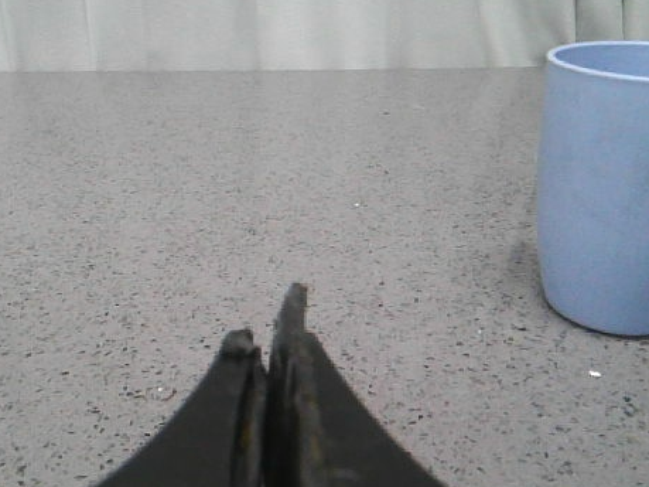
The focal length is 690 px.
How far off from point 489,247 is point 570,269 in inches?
3.11

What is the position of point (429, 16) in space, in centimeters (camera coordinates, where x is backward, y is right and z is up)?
(-75.0, 11.2, 24.4)

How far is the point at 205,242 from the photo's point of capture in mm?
363

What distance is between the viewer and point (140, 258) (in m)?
0.346

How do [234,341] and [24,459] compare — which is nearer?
[234,341]

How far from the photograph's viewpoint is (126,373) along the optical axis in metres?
0.260

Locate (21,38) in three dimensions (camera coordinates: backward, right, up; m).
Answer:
(-0.730, -0.328, 0.221)

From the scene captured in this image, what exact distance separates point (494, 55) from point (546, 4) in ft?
0.233

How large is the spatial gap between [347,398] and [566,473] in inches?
5.97

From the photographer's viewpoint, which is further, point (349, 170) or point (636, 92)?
point (349, 170)

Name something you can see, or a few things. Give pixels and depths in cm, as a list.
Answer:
- bench (109, 228): 37.8 cm
- blue cup (629, 186): 25.4 cm

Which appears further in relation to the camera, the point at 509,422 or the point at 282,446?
the point at 509,422

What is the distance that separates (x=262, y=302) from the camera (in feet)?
1.011

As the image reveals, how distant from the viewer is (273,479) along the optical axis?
9.9 cm

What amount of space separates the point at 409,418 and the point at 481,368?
42 millimetres

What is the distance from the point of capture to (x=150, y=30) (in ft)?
2.403

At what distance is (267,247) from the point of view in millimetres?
360

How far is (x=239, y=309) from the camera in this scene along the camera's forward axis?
303 mm
